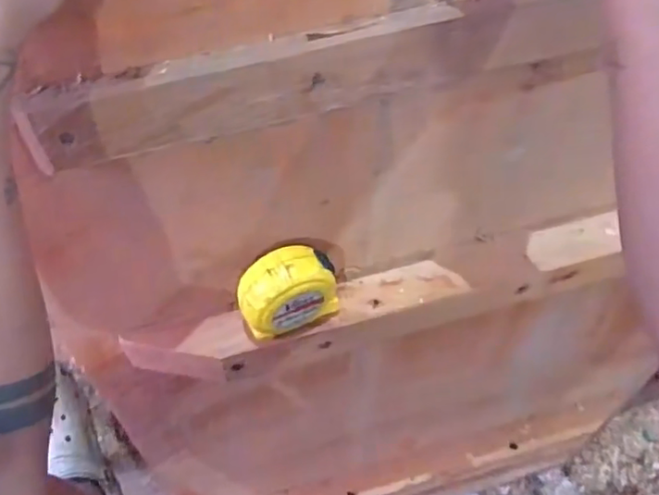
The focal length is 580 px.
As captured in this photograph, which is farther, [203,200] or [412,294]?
[412,294]

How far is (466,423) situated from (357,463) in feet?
0.587

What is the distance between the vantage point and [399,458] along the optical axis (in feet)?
3.021

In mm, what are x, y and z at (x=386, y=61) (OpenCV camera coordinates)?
(30, -107, 343)

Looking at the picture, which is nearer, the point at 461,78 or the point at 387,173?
the point at 461,78

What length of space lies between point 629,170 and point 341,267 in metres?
0.268

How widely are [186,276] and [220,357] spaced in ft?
0.250

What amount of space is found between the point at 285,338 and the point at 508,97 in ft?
0.813

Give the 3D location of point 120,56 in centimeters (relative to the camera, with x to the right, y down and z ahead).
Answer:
(-11.2, -10.1, 29.7)

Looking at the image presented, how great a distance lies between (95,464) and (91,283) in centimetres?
37.8

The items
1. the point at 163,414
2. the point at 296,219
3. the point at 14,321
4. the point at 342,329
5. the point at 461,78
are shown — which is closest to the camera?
the point at 14,321

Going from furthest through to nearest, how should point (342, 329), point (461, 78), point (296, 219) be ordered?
point (342, 329)
point (296, 219)
point (461, 78)

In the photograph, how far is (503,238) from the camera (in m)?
0.555

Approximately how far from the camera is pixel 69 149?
312mm

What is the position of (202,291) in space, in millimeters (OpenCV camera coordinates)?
(-107, 37, 466)

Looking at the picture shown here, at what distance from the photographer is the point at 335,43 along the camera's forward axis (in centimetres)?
32.0

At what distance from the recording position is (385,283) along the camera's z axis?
0.517 metres

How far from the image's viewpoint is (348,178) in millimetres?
427

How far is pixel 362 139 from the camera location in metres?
0.402

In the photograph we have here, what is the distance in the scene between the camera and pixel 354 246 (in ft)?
1.626

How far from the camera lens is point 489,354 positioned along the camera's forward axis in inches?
30.29

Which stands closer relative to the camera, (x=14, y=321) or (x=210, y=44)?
(x=14, y=321)

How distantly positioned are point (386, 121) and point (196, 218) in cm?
14.6
